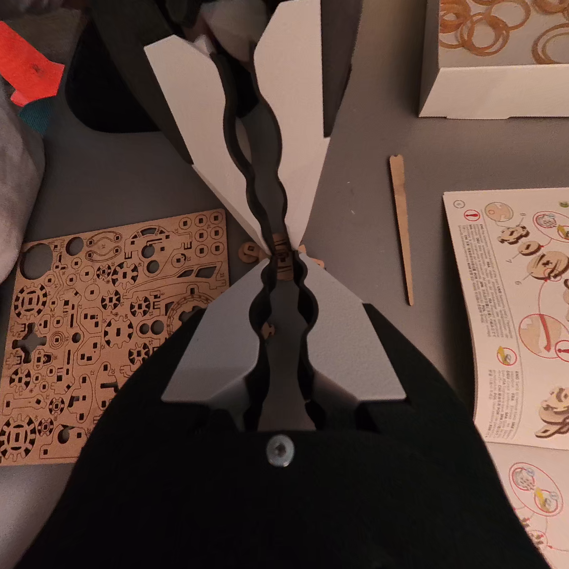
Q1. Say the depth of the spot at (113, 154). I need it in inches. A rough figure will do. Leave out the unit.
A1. 8

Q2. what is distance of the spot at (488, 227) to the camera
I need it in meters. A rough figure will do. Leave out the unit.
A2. 0.15

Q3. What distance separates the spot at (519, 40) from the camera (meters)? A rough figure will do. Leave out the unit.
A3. 0.17

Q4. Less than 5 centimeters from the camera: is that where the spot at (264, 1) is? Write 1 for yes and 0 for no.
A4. 0

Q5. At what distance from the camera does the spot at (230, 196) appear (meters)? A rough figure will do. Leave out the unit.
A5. 0.12

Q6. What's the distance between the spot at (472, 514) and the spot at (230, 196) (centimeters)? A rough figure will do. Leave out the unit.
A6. 13

